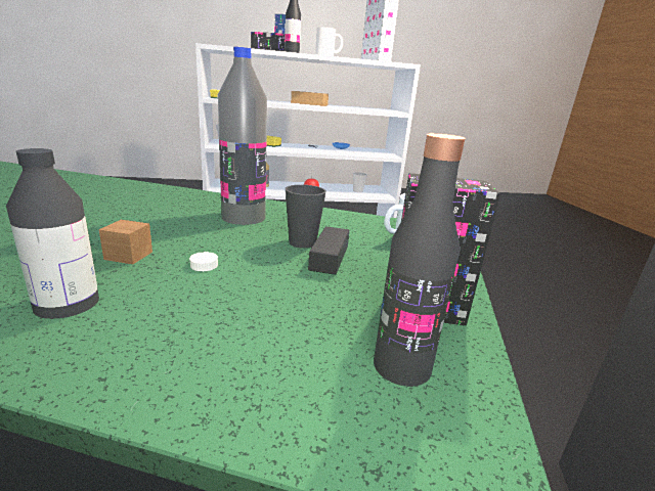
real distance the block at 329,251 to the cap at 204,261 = 18 cm
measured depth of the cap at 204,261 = 56 cm
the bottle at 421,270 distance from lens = 32 cm
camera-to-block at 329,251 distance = 57 cm
